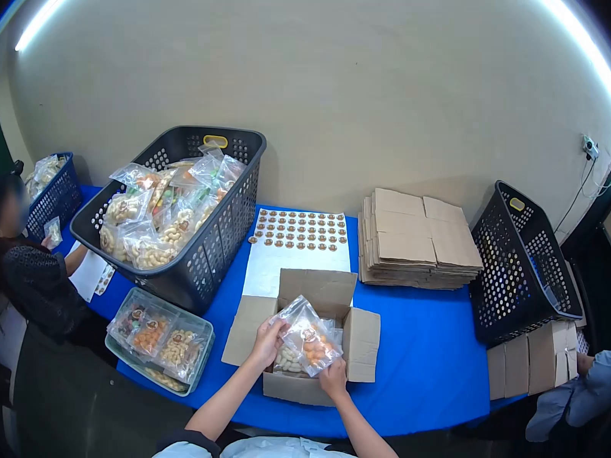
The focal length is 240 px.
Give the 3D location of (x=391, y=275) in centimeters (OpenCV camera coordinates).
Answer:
(27.7, 14.8, 70.7)

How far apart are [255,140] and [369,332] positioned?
2.126 feet

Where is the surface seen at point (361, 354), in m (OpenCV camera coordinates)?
(0.144, 0.315, 0.516)

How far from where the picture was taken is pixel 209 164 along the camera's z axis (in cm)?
64.0

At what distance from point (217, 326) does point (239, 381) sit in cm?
31.1

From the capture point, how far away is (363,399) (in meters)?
0.481

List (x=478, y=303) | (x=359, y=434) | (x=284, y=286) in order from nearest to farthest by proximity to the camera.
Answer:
(x=359, y=434) < (x=284, y=286) < (x=478, y=303)

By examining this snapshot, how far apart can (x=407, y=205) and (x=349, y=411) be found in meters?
0.692

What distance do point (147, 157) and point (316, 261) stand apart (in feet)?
2.363

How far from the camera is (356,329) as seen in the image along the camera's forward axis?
54.7 centimetres

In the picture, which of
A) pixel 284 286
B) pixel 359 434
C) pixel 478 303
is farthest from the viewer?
pixel 478 303

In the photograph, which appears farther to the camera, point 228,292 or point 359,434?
point 228,292

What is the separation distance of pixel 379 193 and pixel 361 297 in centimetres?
37.7

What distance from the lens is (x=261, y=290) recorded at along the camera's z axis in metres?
0.719

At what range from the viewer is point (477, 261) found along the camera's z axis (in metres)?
0.632

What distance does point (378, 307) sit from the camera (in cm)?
70.0

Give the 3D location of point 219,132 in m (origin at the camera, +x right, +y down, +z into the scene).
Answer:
(-0.290, -0.332, 0.712)

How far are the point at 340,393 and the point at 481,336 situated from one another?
0.562 m

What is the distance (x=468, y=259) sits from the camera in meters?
0.637

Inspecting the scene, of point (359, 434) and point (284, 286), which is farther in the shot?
point (284, 286)

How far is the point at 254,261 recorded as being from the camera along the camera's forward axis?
2.577 feet

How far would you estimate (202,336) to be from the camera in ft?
1.743

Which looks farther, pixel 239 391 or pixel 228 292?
pixel 228 292
